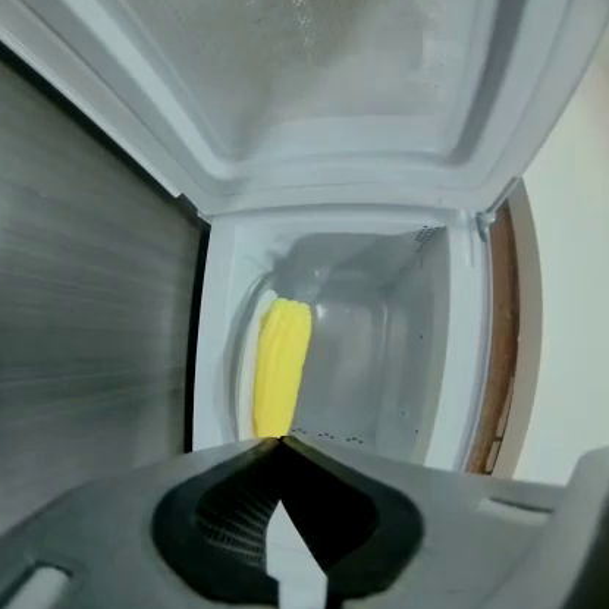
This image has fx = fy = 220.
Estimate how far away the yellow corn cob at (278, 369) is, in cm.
23.0
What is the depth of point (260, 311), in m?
0.21
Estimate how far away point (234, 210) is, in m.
0.17
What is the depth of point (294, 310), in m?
0.22
